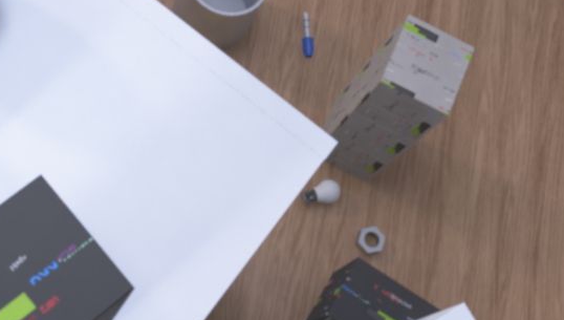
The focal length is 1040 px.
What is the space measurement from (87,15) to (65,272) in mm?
250

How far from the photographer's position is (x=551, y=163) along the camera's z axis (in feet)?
3.810

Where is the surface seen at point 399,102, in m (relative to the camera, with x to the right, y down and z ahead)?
(0.103, -0.050, 0.915)

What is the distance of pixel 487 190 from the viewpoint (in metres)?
1.132

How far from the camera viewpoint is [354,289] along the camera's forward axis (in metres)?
0.975

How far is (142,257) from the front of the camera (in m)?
0.616

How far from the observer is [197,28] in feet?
3.458

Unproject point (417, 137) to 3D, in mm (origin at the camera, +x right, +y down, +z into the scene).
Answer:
(124, -20, 962)

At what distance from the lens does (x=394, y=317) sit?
97.7 centimetres

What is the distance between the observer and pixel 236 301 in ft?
3.363

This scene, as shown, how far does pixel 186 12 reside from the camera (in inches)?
41.16

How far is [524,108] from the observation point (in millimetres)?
1173

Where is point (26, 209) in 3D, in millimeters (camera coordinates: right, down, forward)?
(-112, 22, 450)
